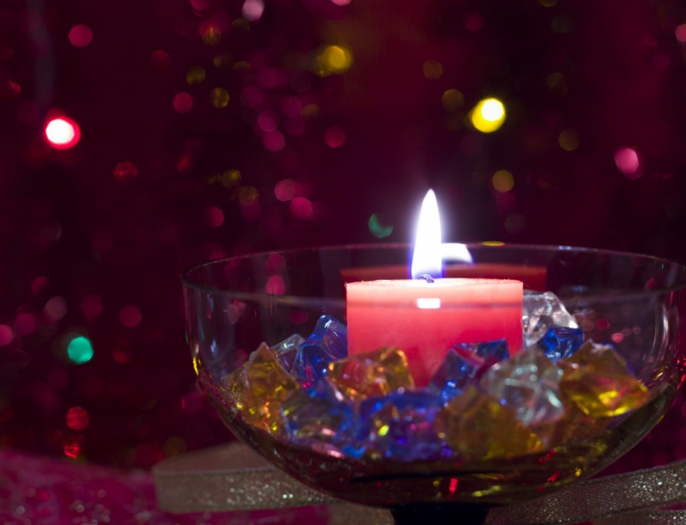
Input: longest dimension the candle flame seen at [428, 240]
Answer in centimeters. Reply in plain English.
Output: The longest visible dimension of the candle flame seen at [428, 240] is 2.1 cm.
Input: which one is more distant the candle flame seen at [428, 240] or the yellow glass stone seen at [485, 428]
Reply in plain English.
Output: Given the candle flame seen at [428, 240] and the yellow glass stone seen at [485, 428], the farther one from the lens is the candle flame.
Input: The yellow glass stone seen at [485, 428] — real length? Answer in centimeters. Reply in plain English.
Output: Judging from the image, the yellow glass stone seen at [485, 428] is about 2.2 cm long.
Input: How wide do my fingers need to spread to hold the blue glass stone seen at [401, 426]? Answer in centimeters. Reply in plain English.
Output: To fit around the blue glass stone seen at [401, 426], the fingers should spread 1.5 cm.
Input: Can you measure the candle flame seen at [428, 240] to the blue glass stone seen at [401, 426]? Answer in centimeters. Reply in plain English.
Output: As the crow flies, the candle flame seen at [428, 240] to the blue glass stone seen at [401, 426] is 7.9 cm.
